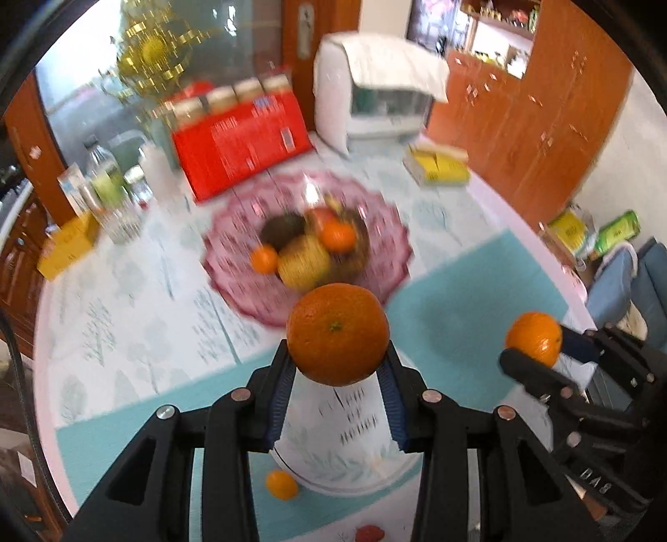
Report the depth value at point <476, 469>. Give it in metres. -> 0.226
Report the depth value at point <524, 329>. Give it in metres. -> 0.114
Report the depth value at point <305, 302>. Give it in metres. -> 0.108
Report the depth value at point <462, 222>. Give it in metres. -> 0.463
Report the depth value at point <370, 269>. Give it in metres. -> 0.348
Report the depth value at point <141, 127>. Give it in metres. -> 0.400
